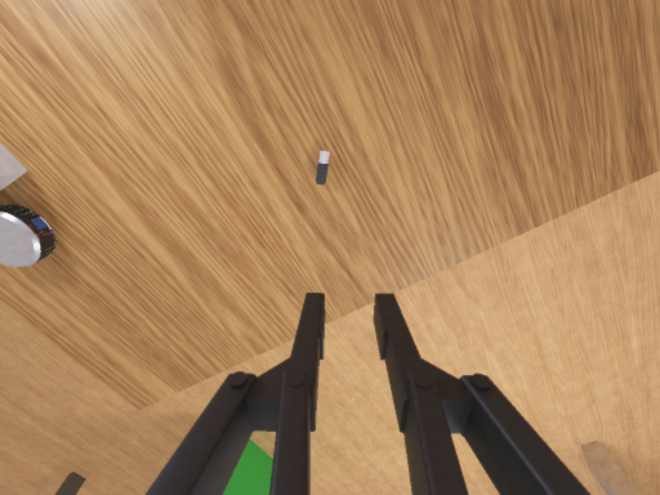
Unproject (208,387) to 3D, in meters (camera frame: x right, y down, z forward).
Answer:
(-0.630, 0.723, 1.530)

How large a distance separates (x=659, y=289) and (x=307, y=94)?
1.798m

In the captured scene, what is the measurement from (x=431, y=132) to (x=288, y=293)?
31.4 centimetres

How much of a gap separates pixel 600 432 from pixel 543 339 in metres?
0.916

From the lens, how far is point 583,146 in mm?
389

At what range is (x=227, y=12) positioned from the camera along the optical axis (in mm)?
322

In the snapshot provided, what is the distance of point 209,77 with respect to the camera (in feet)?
1.143

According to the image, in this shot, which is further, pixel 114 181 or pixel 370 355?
pixel 370 355

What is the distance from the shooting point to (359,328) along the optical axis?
1376 millimetres

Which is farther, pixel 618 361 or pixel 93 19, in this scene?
pixel 618 361

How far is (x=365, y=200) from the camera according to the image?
41.6cm

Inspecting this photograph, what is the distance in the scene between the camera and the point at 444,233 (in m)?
0.440

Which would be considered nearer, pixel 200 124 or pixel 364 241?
pixel 200 124

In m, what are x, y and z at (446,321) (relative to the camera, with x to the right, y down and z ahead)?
(0.539, 0.342, 1.367)

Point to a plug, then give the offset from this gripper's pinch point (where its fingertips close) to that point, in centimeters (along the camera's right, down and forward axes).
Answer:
(322, 168), offset (-1.7, -12.7, 26.2)

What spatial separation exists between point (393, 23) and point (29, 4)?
393mm

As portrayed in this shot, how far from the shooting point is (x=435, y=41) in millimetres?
336

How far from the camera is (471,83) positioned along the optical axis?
355 millimetres

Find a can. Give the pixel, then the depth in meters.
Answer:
(23, 236), 0.394 meters
